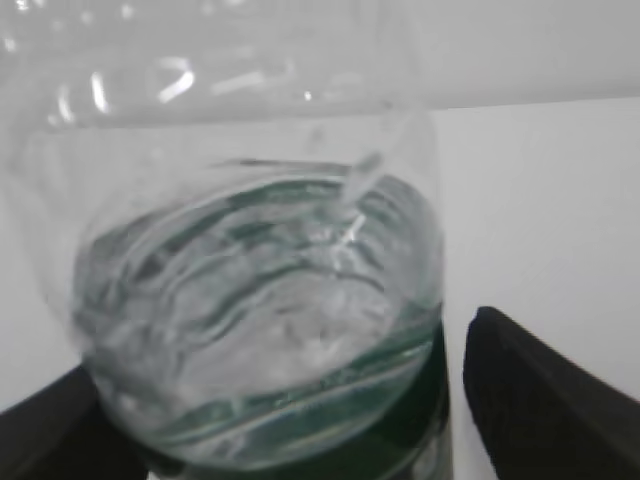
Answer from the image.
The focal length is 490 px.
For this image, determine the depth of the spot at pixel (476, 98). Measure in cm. The camera sees the spot at pixel (476, 98) at a depth of 34.4 cm.
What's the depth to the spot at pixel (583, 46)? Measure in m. In camera coordinates, the spot at pixel (583, 46) has a depth of 0.307 m.
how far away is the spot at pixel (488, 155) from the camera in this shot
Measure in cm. In camera coordinates, the spot at pixel (488, 155) has a depth of 27.9 cm.
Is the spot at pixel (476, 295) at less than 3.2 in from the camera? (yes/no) No
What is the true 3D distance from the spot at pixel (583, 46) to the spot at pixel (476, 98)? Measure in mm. Taking depth into account, the spot at pixel (583, 46) and the spot at pixel (476, 98) are 70 mm apart.
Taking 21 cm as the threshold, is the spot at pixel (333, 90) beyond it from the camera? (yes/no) Yes
